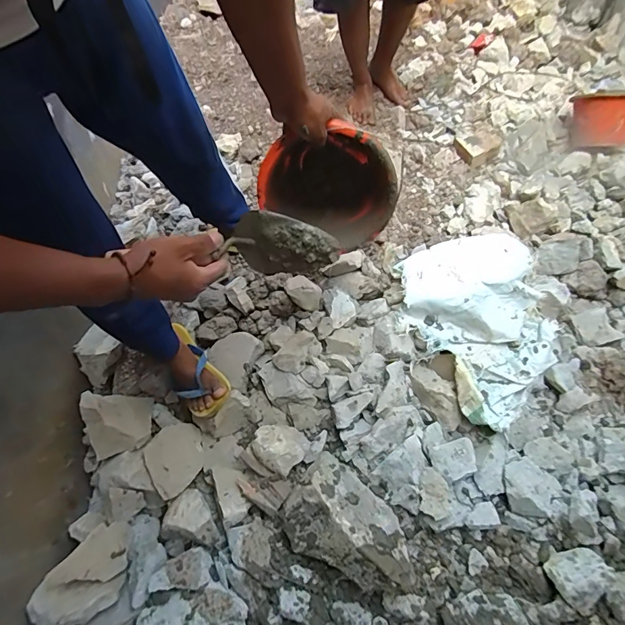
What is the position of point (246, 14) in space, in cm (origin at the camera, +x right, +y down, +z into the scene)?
(-7.3, -32.5, 42.8)

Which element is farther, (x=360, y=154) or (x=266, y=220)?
(x=360, y=154)

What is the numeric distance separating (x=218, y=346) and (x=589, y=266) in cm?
112.4

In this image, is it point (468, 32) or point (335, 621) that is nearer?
point (335, 621)

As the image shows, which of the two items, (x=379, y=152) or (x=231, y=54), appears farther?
(x=231, y=54)

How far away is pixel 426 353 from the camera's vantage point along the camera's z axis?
104.8 centimetres

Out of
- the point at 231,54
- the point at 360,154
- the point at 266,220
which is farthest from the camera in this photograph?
the point at 231,54

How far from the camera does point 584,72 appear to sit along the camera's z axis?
1.752 metres

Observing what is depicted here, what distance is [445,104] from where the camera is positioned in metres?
1.574

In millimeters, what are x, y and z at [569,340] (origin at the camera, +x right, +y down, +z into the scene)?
(678, 74, 1035)

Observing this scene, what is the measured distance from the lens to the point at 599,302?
47.19 inches

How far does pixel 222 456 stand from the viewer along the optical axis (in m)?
1.004

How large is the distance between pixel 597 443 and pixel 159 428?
1.126 metres

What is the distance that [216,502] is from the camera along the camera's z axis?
3.224 ft

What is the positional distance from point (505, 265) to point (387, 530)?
30.39 inches

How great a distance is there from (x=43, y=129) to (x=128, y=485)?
2.450 ft

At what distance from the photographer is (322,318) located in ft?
3.563

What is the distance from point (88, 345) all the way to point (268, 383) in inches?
18.66

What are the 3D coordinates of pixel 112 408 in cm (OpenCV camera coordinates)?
(-48.3, 23.0, 94.6)

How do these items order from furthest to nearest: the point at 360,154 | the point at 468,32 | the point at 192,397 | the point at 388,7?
the point at 468,32, the point at 388,7, the point at 192,397, the point at 360,154

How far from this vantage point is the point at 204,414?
3.132ft

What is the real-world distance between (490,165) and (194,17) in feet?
4.775

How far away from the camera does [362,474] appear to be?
988 millimetres
